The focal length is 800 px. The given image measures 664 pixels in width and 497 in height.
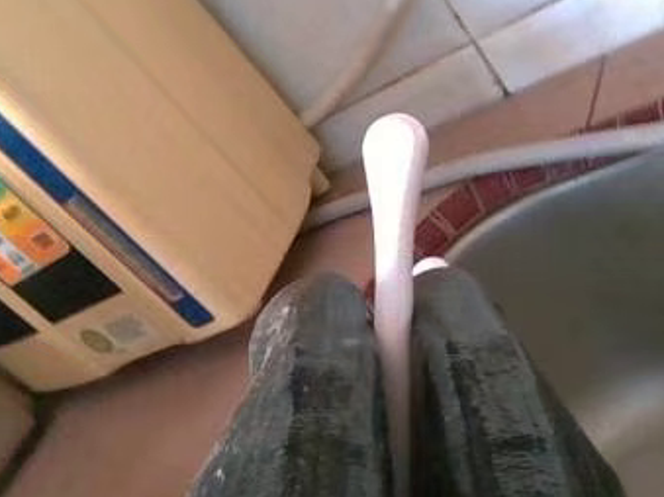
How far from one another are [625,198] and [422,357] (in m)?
0.282

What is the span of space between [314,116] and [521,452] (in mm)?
428

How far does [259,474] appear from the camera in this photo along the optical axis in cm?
6.1

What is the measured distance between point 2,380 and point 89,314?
130mm

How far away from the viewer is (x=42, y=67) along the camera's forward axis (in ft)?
1.111

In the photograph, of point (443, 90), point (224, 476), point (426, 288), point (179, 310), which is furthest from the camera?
point (443, 90)

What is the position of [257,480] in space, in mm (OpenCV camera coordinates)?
(-6, 18, 60)

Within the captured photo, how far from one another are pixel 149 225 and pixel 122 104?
2.31 inches

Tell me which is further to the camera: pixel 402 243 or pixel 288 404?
pixel 402 243

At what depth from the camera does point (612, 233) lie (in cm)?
34.3

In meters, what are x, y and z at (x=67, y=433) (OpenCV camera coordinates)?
(-0.166, 0.116, 0.483)

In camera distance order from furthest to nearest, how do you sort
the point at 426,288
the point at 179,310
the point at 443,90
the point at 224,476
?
the point at 443,90 → the point at 179,310 → the point at 426,288 → the point at 224,476

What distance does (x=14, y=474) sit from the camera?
489 mm

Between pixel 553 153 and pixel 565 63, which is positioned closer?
pixel 553 153

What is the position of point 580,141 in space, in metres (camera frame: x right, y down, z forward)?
(0.108, -0.046, 0.336)

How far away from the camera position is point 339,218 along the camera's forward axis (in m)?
0.447

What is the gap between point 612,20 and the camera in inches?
14.84

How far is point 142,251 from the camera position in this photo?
364 mm

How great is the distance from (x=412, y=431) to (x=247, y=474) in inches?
0.73

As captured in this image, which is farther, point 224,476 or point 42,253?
point 42,253

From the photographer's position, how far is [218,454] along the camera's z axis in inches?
2.58

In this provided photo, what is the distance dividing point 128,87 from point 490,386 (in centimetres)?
33.4

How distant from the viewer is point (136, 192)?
0.357m
